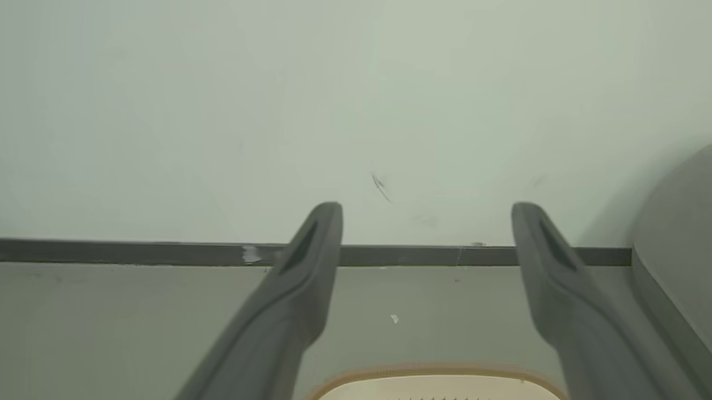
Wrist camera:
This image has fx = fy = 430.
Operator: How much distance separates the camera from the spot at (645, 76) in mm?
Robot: approx. 528 millimeters
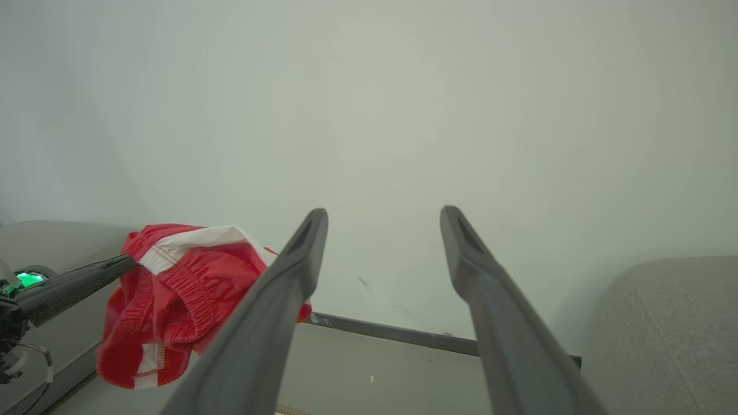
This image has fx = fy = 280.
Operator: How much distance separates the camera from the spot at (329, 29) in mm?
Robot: approx. 445 millimeters
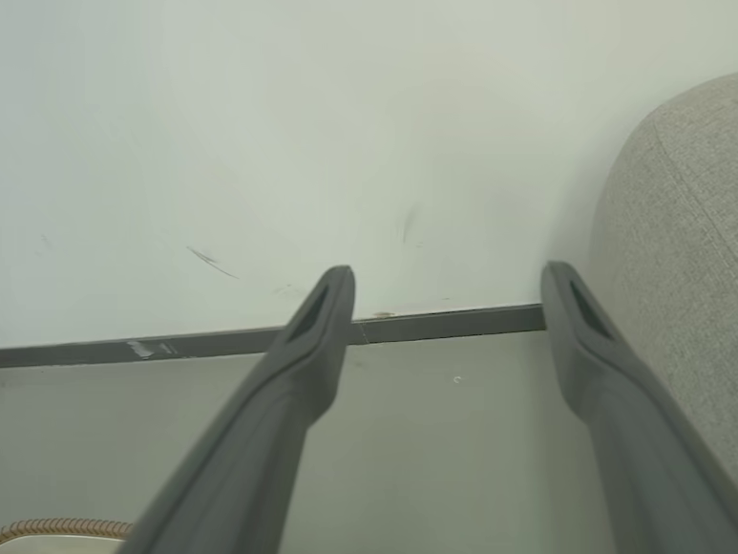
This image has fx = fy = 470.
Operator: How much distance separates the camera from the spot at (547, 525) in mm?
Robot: approx. 420 millimeters
